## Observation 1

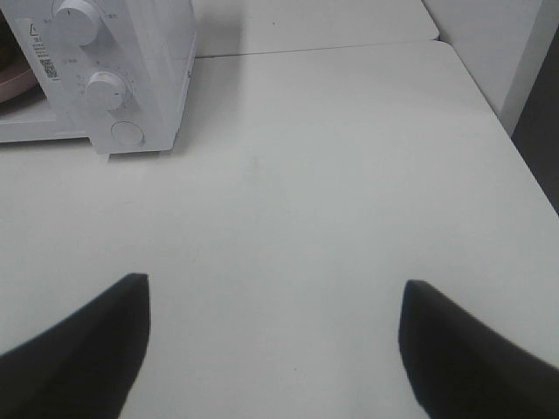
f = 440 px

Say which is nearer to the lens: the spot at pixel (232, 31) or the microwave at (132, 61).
the microwave at (132, 61)
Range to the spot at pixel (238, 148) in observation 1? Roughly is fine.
roughly 55 cm
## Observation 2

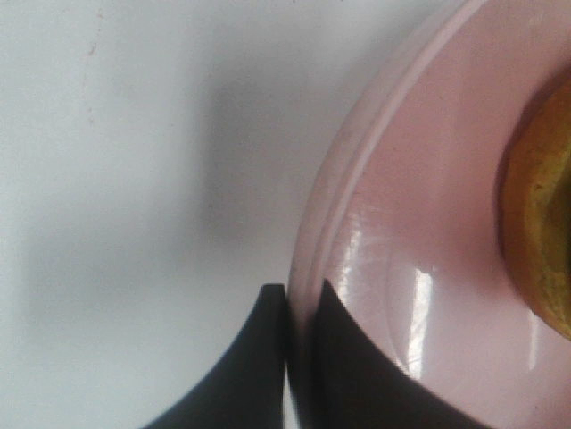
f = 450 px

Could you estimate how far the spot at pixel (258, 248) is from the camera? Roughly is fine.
roughly 18 cm
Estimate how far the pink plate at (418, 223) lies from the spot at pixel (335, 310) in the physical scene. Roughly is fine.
roughly 5 cm
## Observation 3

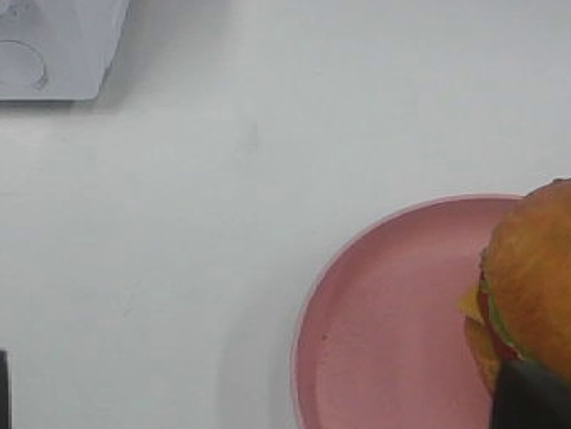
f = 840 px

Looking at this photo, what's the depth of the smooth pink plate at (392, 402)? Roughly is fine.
roughly 39 cm
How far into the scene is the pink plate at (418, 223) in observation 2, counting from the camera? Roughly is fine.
roughly 13 cm
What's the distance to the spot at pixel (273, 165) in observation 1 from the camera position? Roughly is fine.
roughly 53 cm
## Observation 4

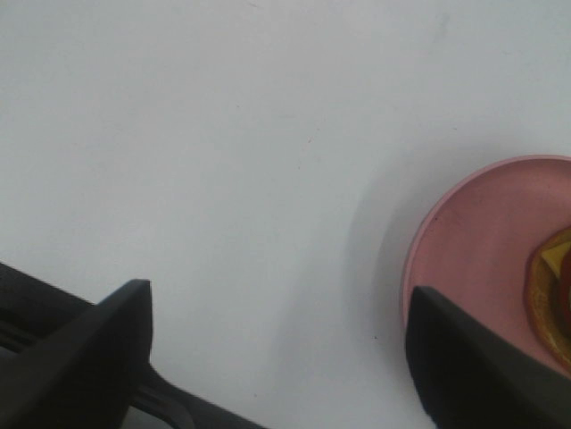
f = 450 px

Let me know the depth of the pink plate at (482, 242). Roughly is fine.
roughly 31 cm
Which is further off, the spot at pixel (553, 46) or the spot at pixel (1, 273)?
the spot at pixel (553, 46)
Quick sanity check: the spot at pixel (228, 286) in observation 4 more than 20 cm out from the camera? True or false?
true
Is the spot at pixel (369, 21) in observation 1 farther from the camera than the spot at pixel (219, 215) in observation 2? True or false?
true
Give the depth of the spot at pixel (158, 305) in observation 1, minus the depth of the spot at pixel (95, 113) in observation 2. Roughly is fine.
26 cm
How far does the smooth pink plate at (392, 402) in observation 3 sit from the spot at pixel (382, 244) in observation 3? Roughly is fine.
roughly 8 cm
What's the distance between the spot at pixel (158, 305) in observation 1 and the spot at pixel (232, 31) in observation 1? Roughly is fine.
roughly 54 cm
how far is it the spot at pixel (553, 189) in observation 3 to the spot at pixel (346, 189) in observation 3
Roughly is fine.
roughly 16 cm
